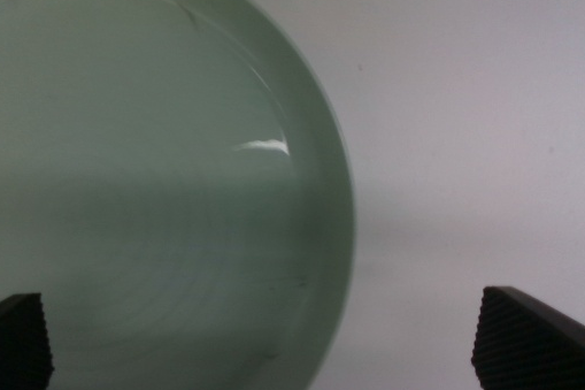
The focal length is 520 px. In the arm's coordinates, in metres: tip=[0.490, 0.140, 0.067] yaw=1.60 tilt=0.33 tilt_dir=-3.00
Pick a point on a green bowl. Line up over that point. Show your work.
Green bowl: pixel (112, 170)
Spot straight below the gripper: (269, 273)
Error right in the picture ≈ -0.058 m
Error up in the picture ≈ 0.037 m
Picture right, in the arm's axes = (cos(yaw), sin(yaw)) = (cos(1.60), sin(1.60)) = (-0.029, 1.000)
Picture up, in the arm's axes = (-sin(yaw), cos(yaw)) = (-1.000, -0.029)
Move = error right · picture right + error up · picture up = -0.058 · (-0.029, 1.000) + 0.037 · (-1.000, -0.029) = (-0.035, -0.059) m
New position = tip + move = (0.490, 0.140) + (-0.035, -0.059) = (0.455, 0.081) m
Length of the move = √((-0.035)² + (-0.059)²) = 0.069 m
Lined up already (within 0.02 m)? 0.069 ≥ 0.02, so no
